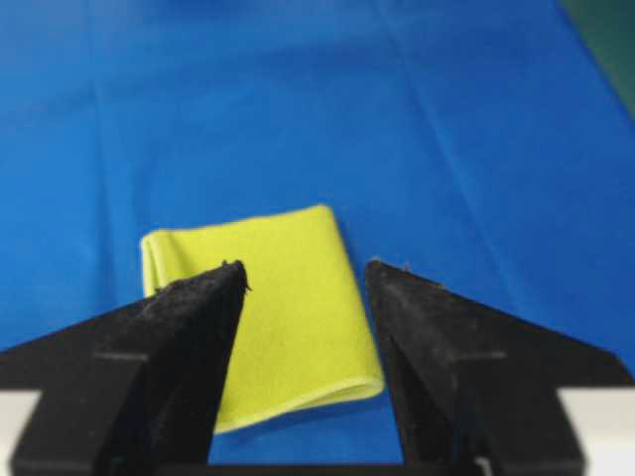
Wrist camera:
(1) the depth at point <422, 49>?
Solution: 59.2cm
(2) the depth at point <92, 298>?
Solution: 43.8cm
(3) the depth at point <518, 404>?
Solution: 7.8cm
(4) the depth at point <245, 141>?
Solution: 52.7cm
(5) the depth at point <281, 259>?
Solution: 43.7cm
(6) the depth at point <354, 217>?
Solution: 48.6cm
